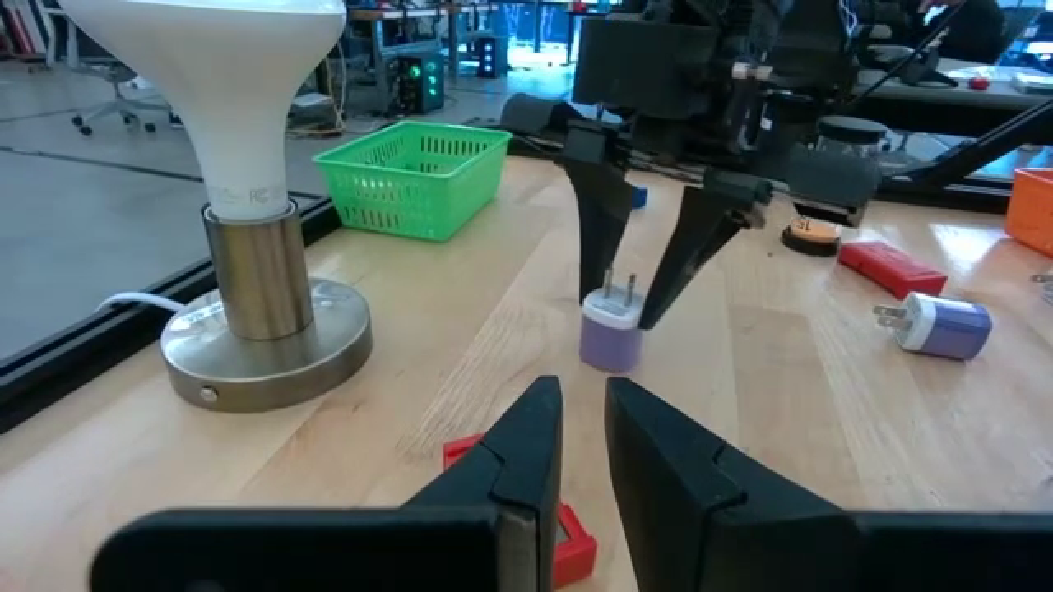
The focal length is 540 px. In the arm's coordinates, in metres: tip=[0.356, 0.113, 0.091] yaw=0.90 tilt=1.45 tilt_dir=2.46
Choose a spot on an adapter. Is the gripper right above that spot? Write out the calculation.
Adapter: at (612, 342)
Spot straight below the gripper: below the image
Gap right in the image ≈ 0.033 m
Gap up in the image ≈ 0.144 m
Image right, in the arm's axes = (cos(yaw), sin(yaw)) = (cos(0.90), sin(0.90)) = (0.622, 0.783)
Image up, in the arm's axes = (-sin(yaw), cos(yaw)) = (-0.783, 0.622)
Move = gap right · image right + gap up · image up = 0.033 · (0.622, 0.783) + 0.144 · (-0.783, 0.622) = (-0.092, 0.115) m
New position = tip + move = (0.356, 0.113) + (-0.092, 0.115) = (0.264, 0.228) m
Length of the move = √((-0.092)² + 0.115²) = 0.147 m
Lined up (within 0.02 m)? 0.147 ≥ 0.02, so no
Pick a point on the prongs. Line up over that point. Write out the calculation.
Prongs: at (621, 291)
Spot straight below the gripper: below the image
Gap right in the image ≈ 0.039 m
Gap up in the image ≈ 0.164 m
Image right, in the arm's axes = (cos(yaw), sin(yaw)) = (cos(0.90), sin(0.90)) = (0.622, 0.783)
Image up, in the arm's axes = (-sin(yaw), cos(yaw)) = (-0.783, 0.622)
Move = gap right · image right + gap up · image up = 0.039 · (0.622, 0.783) + 0.164 · (-0.783, 0.622) = (-0.104, 0.133) m
New position = tip + move = (0.356, 0.113) + (-0.104, 0.133) = (0.252, 0.246) m
Length of the move = √((-0.104)² + 0.133²) = 0.169 m
Lined up already (within 0.02 m)? 0.169 ≥ 0.02, so no
